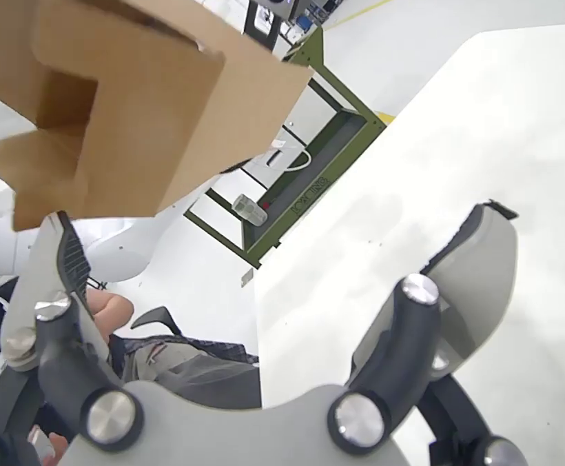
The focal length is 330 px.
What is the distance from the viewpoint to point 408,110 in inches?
21.85

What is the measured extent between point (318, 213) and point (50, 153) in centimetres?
51.5

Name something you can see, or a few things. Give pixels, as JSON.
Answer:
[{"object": "carton", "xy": [115, 82]}]

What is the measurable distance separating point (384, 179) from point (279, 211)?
790 mm

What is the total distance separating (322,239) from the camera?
565mm

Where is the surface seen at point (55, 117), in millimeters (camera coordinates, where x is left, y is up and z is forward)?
(118, 58, 151)

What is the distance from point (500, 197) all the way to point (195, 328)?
7.610 ft

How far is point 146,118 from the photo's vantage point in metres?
0.12

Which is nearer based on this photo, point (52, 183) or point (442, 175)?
point (52, 183)

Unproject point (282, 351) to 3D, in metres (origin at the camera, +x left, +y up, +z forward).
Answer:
(0.006, -0.168, 0.486)

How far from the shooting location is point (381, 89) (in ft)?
7.46

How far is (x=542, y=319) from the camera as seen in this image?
25.6cm

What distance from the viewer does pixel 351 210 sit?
541mm

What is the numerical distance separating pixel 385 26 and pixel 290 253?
126.49 inches

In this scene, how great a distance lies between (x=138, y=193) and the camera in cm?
14.6

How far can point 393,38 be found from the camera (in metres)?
2.62

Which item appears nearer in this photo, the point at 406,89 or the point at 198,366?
the point at 198,366

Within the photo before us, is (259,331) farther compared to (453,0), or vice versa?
(453,0)
